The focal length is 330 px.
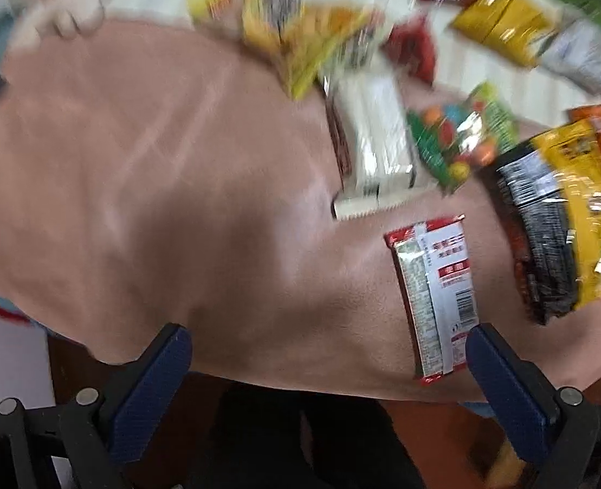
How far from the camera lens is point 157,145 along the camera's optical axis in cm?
23.1

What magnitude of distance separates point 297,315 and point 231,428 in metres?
0.283

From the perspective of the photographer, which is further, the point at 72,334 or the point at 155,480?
the point at 155,480

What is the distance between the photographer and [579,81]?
19.8cm

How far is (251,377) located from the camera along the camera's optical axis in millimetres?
257

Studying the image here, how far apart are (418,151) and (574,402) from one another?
20.1cm

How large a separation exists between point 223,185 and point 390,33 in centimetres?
17.1

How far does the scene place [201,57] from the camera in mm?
224

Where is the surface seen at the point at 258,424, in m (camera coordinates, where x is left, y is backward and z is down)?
(0.064, -0.426, 0.256)

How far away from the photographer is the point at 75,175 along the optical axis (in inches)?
9.00

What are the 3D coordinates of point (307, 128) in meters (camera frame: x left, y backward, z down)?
(-0.004, -0.231, -0.083)

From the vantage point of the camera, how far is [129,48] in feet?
0.713

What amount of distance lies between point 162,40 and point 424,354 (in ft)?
1.080

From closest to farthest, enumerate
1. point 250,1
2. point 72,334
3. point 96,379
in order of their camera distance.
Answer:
1. point 250,1
2. point 72,334
3. point 96,379

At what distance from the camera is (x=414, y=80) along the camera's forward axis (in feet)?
0.736

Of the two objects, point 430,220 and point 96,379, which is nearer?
point 430,220

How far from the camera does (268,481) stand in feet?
0.969
